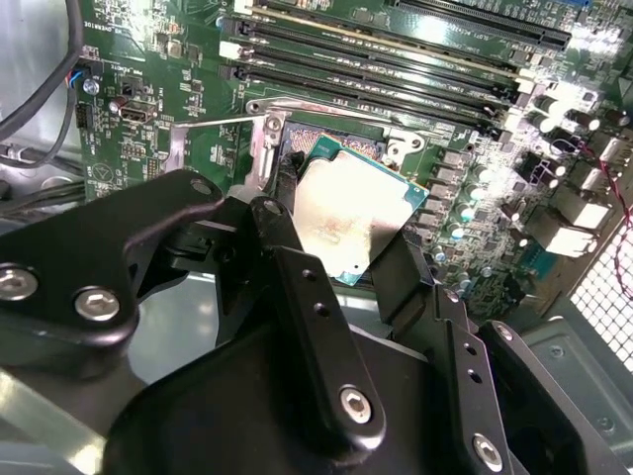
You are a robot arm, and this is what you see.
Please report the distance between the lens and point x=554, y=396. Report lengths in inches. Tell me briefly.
In camera coordinates, point x=554, y=396 has a depth of 4 in.
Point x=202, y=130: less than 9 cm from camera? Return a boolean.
False
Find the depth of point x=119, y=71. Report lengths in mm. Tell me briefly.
The range from the camera to point x=119, y=71 is 205 mm.
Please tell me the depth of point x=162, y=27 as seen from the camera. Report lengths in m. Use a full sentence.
Seen from the camera, point x=162, y=27 lies at a depth of 0.19 m.
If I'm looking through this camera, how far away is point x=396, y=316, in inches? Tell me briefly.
The distance from the camera to point x=396, y=316 is 5 in.
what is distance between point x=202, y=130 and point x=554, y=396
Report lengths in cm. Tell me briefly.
From point x=202, y=130 to point x=554, y=396 it is 20 cm.
